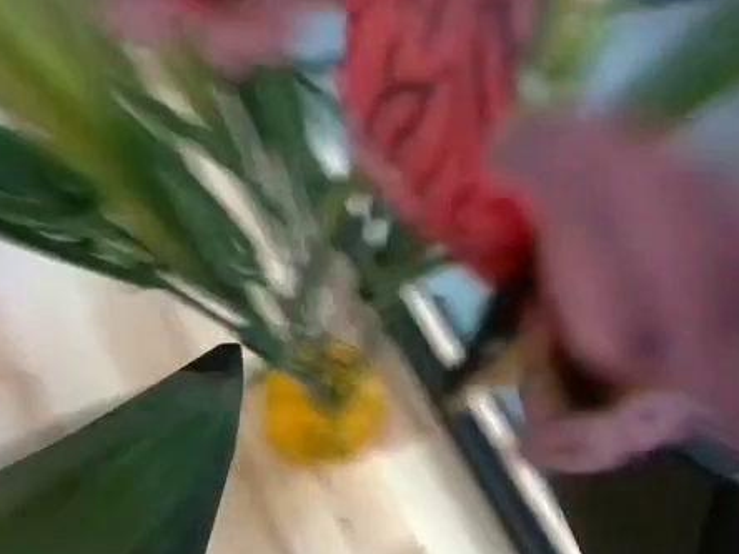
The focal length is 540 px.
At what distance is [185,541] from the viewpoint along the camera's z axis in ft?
0.250

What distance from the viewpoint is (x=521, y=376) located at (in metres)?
0.107

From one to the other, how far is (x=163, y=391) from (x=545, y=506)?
1.127ft

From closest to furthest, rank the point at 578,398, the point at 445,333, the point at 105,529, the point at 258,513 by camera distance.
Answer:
the point at 105,529 < the point at 578,398 < the point at 258,513 < the point at 445,333

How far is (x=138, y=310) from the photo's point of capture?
365 millimetres

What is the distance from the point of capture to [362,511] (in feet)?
1.124

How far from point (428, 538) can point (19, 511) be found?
1.125ft

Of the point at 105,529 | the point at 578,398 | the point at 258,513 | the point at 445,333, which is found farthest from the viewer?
the point at 445,333

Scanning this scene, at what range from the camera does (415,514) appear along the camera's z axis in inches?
13.74

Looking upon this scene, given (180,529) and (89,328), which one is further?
(89,328)

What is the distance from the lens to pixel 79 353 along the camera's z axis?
0.343 m

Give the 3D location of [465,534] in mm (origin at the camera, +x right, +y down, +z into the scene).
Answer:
(62, 167, 351)

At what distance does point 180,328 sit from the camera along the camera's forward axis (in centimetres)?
36.6

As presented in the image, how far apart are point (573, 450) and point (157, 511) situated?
0.207 ft

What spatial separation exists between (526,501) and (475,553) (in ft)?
0.154

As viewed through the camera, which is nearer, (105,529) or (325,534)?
(105,529)

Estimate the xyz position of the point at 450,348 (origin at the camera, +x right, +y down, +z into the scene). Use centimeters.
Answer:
(5.8, 5.2, 39.5)

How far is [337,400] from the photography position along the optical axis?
0.932 feet

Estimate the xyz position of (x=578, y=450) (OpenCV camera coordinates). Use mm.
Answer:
(33, 27, 87)

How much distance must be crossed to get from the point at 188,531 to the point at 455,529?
313mm

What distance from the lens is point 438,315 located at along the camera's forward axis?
407 mm

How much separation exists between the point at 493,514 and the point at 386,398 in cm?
10.3

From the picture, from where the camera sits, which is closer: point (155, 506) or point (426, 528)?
point (155, 506)
